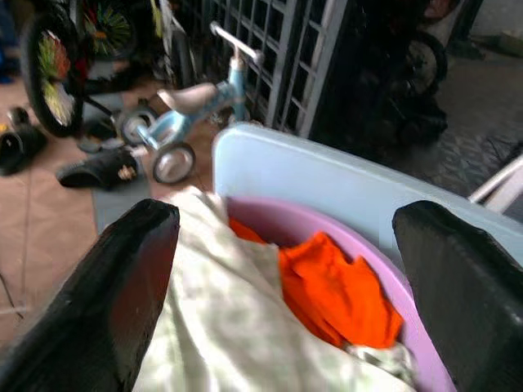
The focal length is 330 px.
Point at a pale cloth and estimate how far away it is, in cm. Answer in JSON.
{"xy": [221, 327], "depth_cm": 26.7}
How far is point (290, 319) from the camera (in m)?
0.296
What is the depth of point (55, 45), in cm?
121.5
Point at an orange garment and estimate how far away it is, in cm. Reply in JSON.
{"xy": [335, 286], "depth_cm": 33.2}
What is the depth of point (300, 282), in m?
0.336
